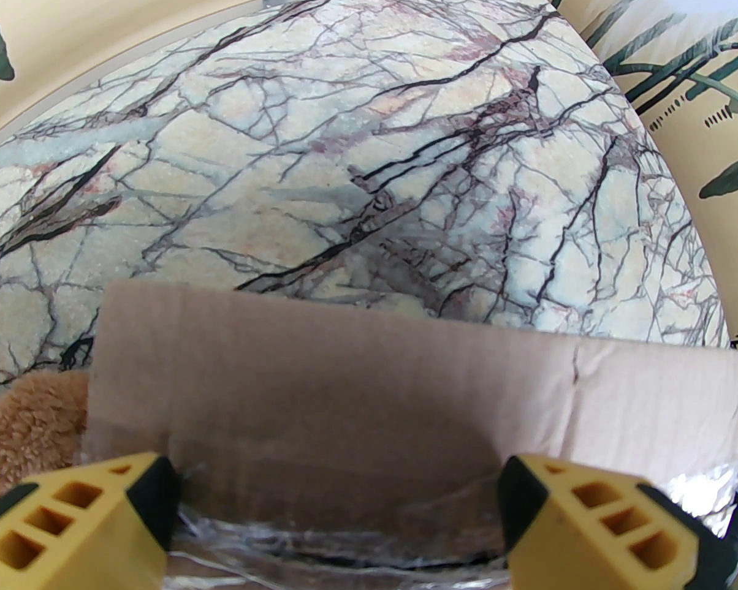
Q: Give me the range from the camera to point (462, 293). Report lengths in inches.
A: Looking through the camera, point (462, 293) is about 11.7 in away.
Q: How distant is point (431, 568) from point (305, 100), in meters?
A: The vector from point (305, 100) to point (431, 568) has a length of 0.308 m.
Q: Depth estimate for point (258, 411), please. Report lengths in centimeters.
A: The z-distance from the camera to point (258, 411) is 9.3 cm.
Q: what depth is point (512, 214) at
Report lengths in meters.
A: In camera coordinates, point (512, 214) has a depth of 0.321 m.
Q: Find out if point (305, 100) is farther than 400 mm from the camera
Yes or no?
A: No
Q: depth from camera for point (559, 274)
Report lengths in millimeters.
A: The camera sees point (559, 274) at a depth of 325 mm.
